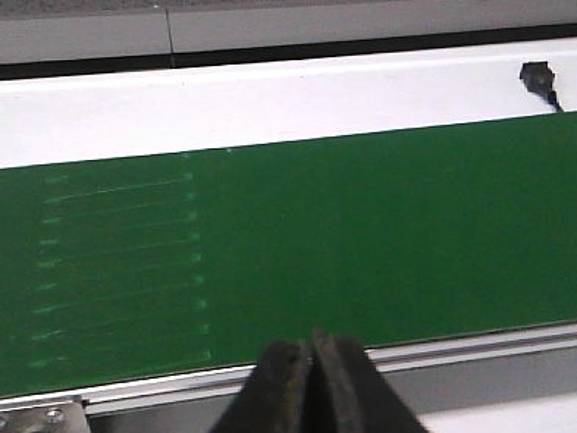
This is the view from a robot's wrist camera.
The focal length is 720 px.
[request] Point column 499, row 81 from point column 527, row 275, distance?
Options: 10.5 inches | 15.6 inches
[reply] 10.5 inches
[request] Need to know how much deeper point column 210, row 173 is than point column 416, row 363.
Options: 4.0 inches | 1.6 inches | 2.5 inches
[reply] 2.5 inches
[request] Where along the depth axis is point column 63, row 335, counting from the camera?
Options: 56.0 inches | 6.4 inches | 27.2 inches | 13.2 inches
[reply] 13.2 inches
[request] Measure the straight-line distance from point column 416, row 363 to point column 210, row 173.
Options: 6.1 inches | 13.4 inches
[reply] 6.1 inches
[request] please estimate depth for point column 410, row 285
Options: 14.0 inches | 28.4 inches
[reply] 14.0 inches
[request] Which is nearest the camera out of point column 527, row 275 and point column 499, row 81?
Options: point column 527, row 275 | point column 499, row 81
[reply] point column 527, row 275
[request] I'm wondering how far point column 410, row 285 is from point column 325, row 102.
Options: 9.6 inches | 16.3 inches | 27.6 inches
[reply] 9.6 inches
